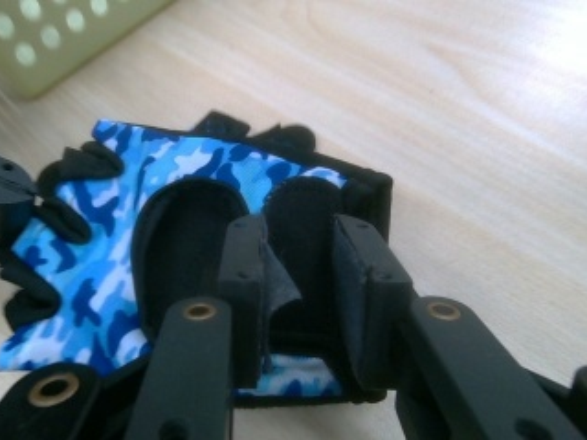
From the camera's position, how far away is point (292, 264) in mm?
96

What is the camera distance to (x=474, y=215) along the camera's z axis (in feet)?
0.467

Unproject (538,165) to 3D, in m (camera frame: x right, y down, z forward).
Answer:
(0.087, -0.019, 0.149)

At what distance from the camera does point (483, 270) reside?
0.132 metres

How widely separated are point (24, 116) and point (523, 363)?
238mm

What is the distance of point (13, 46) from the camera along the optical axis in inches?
7.01

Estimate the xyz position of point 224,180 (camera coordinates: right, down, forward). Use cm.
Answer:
(-1.9, -1.1, 10.6)

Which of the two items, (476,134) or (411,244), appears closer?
(411,244)

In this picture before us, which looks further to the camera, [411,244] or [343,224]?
[411,244]

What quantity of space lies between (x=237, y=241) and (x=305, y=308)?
0.96 inches

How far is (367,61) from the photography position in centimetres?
18.5

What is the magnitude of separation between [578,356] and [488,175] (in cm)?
6.4

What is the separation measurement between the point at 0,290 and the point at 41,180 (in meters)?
0.051

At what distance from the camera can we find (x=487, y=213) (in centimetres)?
14.2

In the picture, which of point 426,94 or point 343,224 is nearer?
point 343,224

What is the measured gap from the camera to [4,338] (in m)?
0.137

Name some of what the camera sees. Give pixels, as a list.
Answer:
- black strap (276, 283)

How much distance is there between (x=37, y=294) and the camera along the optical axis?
0.115 meters
